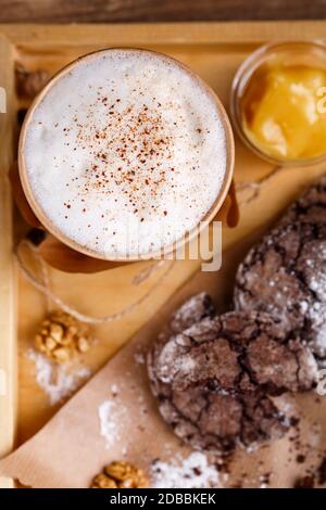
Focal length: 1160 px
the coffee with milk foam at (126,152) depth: 48.4 cm
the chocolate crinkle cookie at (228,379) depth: 53.2 cm
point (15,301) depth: 55.2 cm
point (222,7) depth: 58.2 cm
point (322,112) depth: 54.0 cm
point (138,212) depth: 48.2 cm
